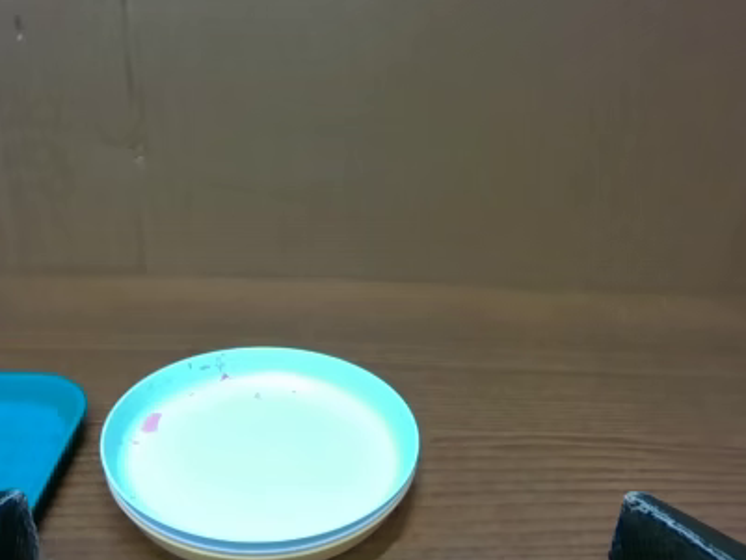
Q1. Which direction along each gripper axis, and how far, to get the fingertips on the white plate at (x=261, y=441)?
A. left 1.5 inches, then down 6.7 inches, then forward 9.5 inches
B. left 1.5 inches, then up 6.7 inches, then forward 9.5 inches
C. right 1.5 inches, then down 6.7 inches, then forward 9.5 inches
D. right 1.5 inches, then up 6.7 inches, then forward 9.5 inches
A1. A. left 1.5 inches, then down 6.7 inches, then forward 9.5 inches

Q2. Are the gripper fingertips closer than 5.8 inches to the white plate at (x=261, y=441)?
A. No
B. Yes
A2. A. No

